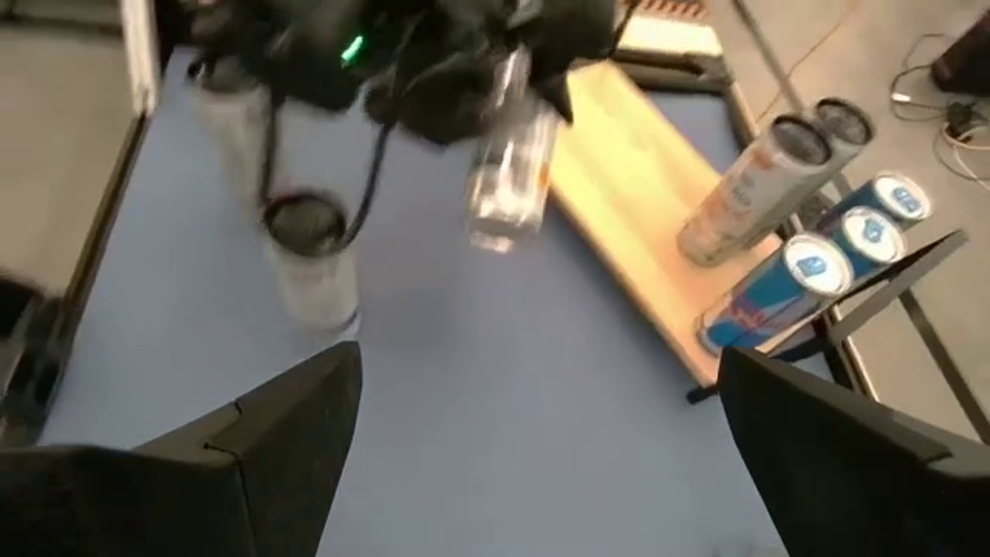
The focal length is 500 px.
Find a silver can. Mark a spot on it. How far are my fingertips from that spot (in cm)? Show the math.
Where the fingertips would meet: pixel (551, 366), depth ≈ 10.9 cm
Silver can: pixel (303, 217), depth ≈ 32.7 cm
Ahead = object depth - fingertip depth = 32.7 - 10.9 = 21.8 cm
Right of the fingertips ≈ -14.0 cm
Down from the fingertips ≈ -6.0 cm
Straight-line distance = √(ahead² + right² + down²) = √(21.8² + (-14.0)² + (-6.0)²) = 26.6 cm
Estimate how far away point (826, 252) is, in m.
0.367
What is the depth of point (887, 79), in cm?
245.9
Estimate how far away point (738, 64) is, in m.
2.287
